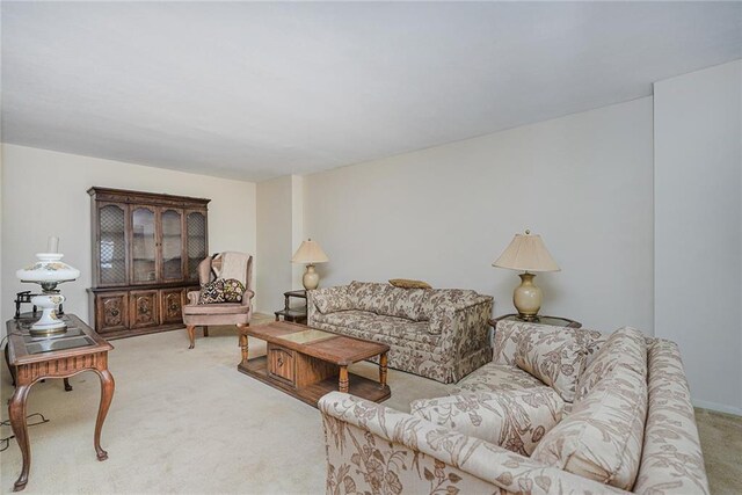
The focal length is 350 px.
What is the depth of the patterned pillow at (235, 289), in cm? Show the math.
Endpoints: (234, 278), (234, 302)
Real span ~ 31.9 cm
Span in pixels = 302 - 278 = 24 px
Depth = focal length * real span / span in pixels = 350 * 31.9 / 24 = 465.2 cm
